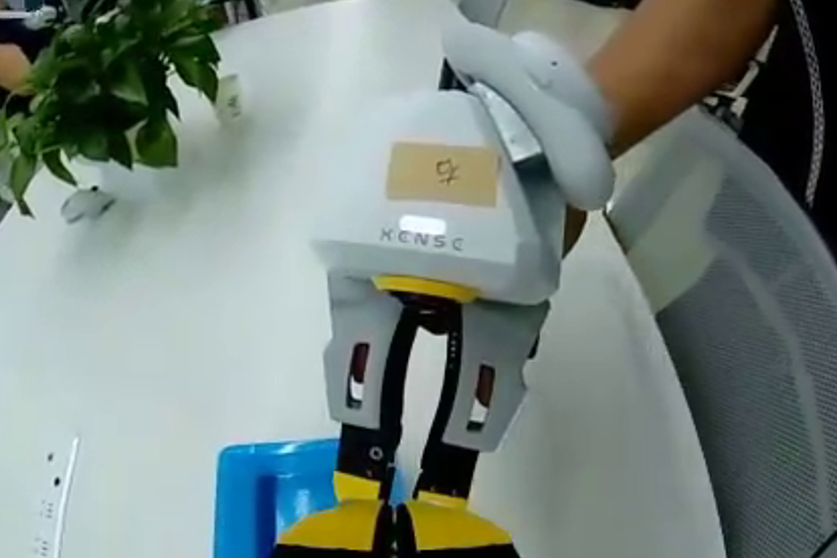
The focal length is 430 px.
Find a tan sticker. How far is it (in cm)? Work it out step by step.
Position in the image: (429, 170)
Endpoints: (388, 168), (499, 178)
Size in pixels = √((499 - 388)² + (178 - 168)²) = 111 px
Physical size ≈ 2.6 cm
Depth = focal length · physical size / size in pixels = 430 · 2.6 / 111 = 10.1 cm
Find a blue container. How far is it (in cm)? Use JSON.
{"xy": [271, 484], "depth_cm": 29.7}
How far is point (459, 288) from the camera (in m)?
0.107
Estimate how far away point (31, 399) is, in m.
0.372
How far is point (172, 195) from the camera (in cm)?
57.1
